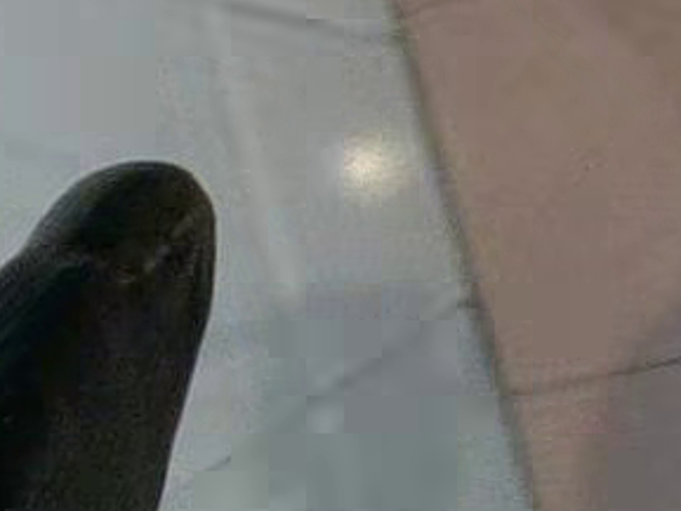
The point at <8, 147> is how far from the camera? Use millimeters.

313 millimeters or so.

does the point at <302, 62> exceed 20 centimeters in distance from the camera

Yes.

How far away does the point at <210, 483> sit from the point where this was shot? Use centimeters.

Roughly 36.5 centimeters from the viewpoint.

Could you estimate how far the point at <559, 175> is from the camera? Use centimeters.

Approximately 64.8 centimeters.

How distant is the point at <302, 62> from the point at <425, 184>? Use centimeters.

16.9 centimeters

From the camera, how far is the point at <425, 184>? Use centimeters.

About 66.2 centimeters from the camera.

